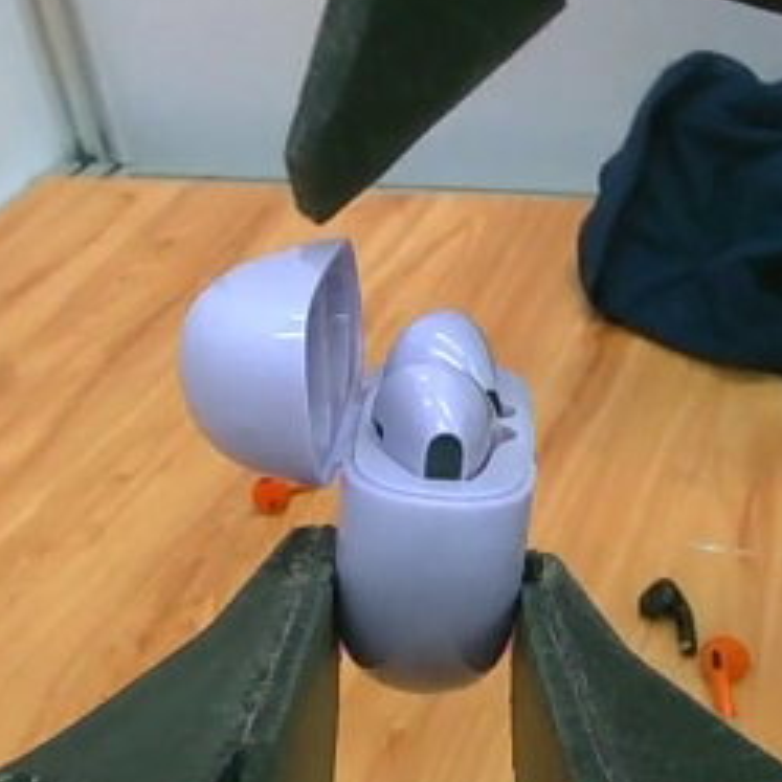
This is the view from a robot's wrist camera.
**I'd like to know the width of the pale purple earbud at (428, 416).**
13 millimeters

**Calculate the distance from the pale purple earbud at (428, 416) to the pale purple charging case at (428, 551).**
14 millimeters

**distance camera the pale purple earbud at (428, 416)**
124 millimeters

**I'd like the distance from the camera to the pale purple charging case at (428, 551).**
120 millimeters

